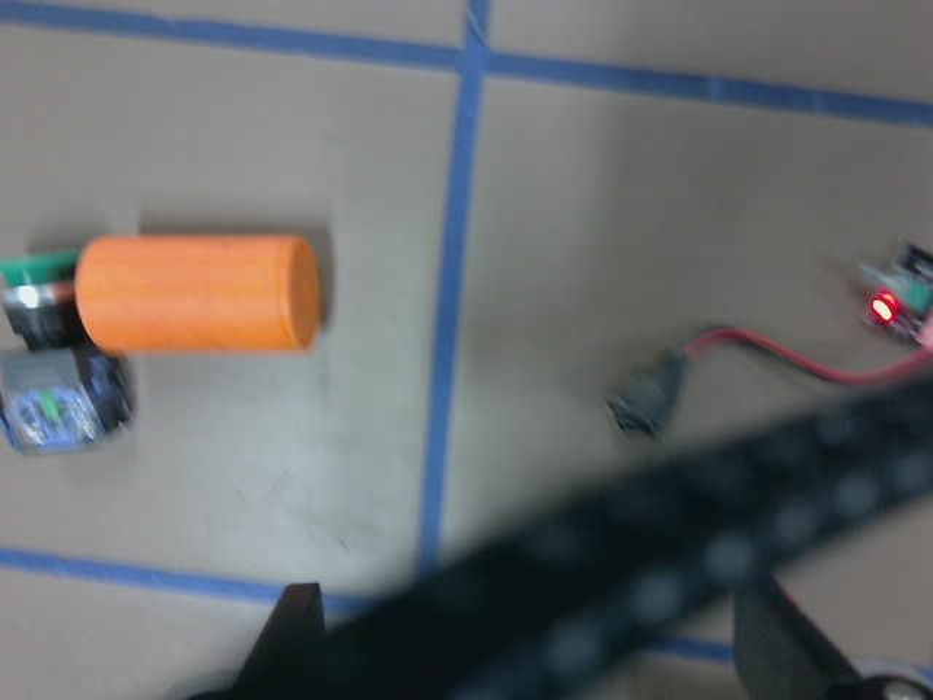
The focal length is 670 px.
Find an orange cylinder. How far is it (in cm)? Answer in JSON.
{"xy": [153, 292], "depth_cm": 26.0}
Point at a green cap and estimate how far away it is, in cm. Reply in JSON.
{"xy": [47, 269], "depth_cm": 28.3}
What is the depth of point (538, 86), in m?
0.277
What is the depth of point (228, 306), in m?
0.260
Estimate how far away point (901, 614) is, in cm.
30.4
